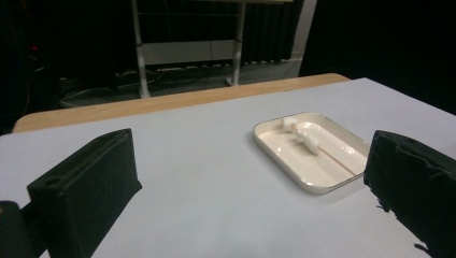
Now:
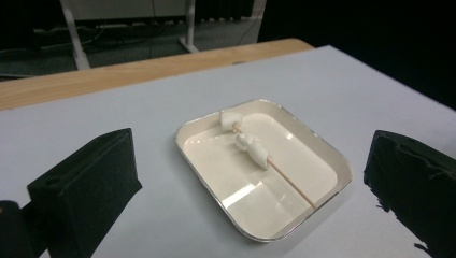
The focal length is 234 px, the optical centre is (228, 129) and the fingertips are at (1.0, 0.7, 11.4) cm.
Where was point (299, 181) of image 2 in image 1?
[342, 163]
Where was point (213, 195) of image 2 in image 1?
[284, 162]
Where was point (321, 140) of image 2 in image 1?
[358, 139]
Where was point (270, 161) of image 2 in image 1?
[320, 148]
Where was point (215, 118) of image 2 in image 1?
[278, 122]
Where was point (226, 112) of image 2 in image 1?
[286, 117]
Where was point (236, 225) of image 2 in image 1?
[298, 181]
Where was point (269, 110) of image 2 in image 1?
[316, 120]
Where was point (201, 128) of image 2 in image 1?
[269, 128]
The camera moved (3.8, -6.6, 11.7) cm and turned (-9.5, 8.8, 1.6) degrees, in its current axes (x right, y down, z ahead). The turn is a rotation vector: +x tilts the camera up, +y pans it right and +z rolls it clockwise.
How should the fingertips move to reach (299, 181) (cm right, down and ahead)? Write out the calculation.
Same point in image 1: (342, 163)
Lens distortion: small
Without the rotation = (342, 163) rotated by (9.5, -8.8, -1.6) degrees = (300, 121)
Disparity in y = 121 - 181 = -60 px
Pixels from centre = 121 - 129 = -8 px
Depth = (focal length * move down - pixels from centre * move ahead) / disparity = (234 * (-6.6) - (-8) * 11.7) / (-60) = (-1544.4 - (-93.6)) / (-60) = -1450.8 / (-60) = 24.2 cm
Right of the camera = (x - centre x) * depth / focal length = (299 - 228) * 24.2 / 234 = 7.3 cm
Down from the camera = (y - centre y) * depth / focal length = (181 - 129) * 24.2 / 234 = 5.4 cm
Offset = (right, down, depth) - fingertips = (7.3, 5.4, 24.2) - (1.0, 0.7, 11.4) = (6.3, 4.7, 12.8) cm
Between the fingers? no
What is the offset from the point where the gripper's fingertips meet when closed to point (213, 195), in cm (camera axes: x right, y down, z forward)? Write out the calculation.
Same point in image 1: (284, 162)
Lens distortion: small
Without the rotation = (284, 162) rotated by (9.5, -8.8, -1.6) degrees = (247, 122)
Disparity in y = 122 - 195 = -73 px
Pixels from centre = 122 - 129 = -7 px
Depth = (focal length * move down - pixels from centre * move ahead) / disparity = (234 * (-6.6) - (-7) * 11.7) / (-73) = (-1544.4 - (-81.9)) / (-73) = -1462.5 / (-73) = 20.0 cm
Right of the camera = (x - centre x) * depth / focal length = (213 - 228) * 20.0 / 234 = -1.3 cm
Down from the camera = (y - centre y) * depth / focal length = (195 - 129) * 20.0 / 234 = 5.6 cm
Offset = (right, down, depth) - fingertips = (-1.3, 5.6, 20.0) - (1.0, 0.7, 11.4) = (-2.3, 4.9, 8.6) cm
Between the fingers? no
